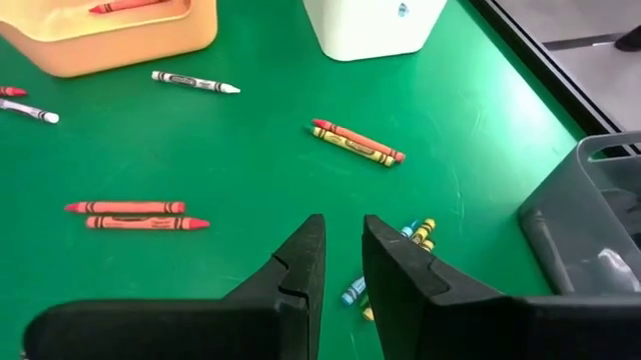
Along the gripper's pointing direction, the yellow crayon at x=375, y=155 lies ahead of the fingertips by 18.5 cm.
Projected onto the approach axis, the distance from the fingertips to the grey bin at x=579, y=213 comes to 9.5 cm.
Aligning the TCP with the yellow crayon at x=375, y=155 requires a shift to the right.
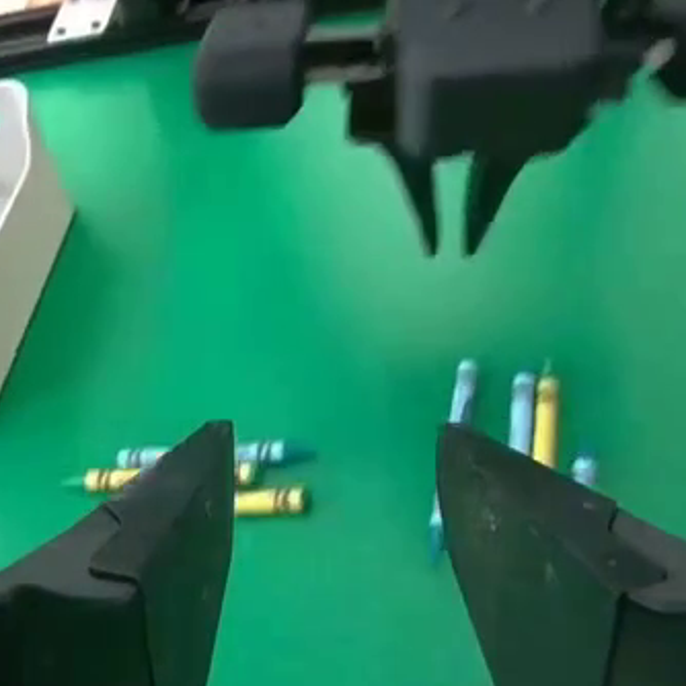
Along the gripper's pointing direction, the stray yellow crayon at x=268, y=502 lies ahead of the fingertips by 14.4 cm.
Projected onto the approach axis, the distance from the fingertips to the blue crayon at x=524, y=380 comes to 16.9 cm.
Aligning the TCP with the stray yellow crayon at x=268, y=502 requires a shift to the left.
